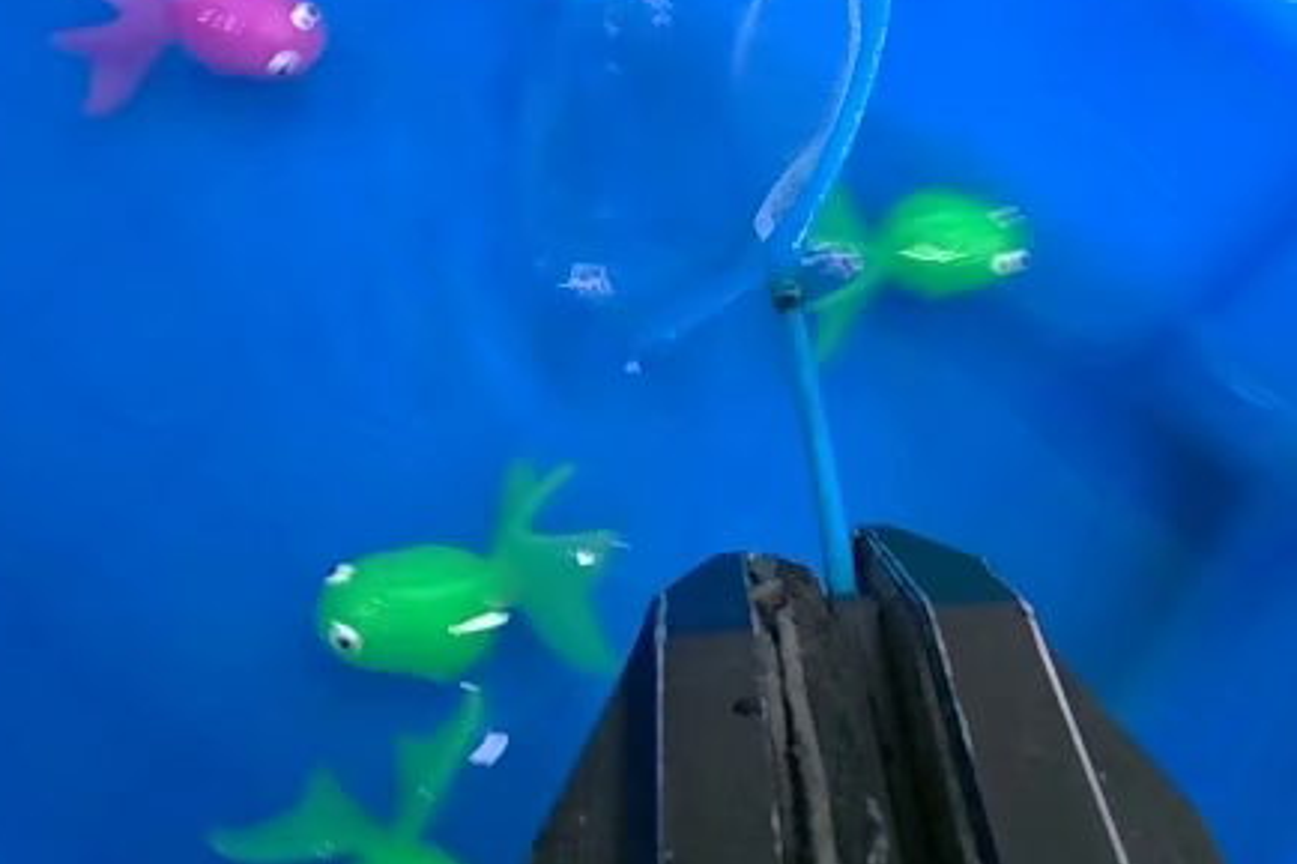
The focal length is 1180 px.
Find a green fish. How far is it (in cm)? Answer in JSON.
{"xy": [419, 611], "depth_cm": 15.5}
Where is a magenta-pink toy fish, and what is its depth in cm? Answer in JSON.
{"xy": [240, 22], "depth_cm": 18.4}
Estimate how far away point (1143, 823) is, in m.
0.062
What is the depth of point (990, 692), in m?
0.068
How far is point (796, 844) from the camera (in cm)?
6.3
